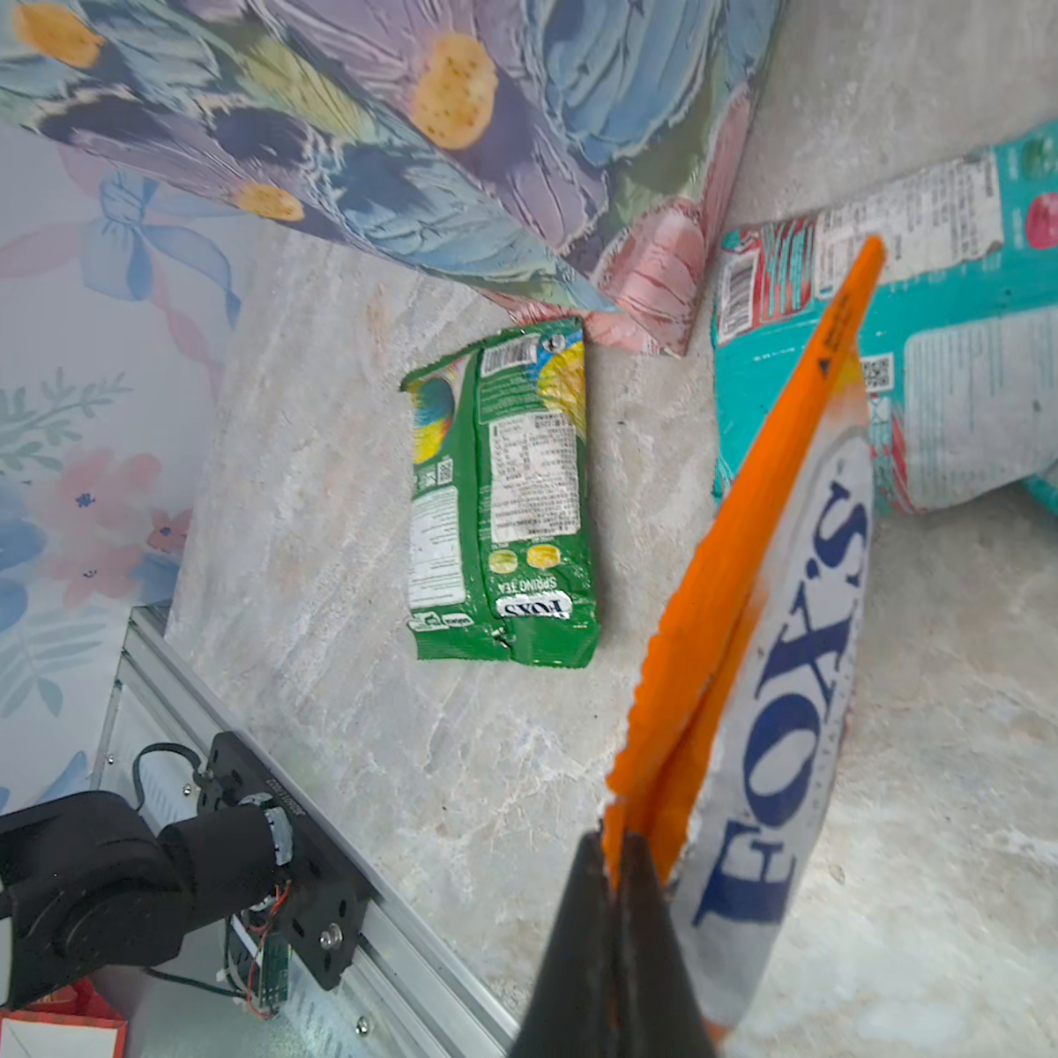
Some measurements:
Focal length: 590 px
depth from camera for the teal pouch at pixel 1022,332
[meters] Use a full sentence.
From the lens, the teal pouch at pixel 1022,332 is about 0.180 meters away.
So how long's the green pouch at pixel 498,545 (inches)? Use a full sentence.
The longest side of the green pouch at pixel 498,545 is approximately 6.3 inches.
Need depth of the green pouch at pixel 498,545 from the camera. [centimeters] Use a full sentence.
In camera coordinates, the green pouch at pixel 498,545 has a depth of 29.6 centimeters.
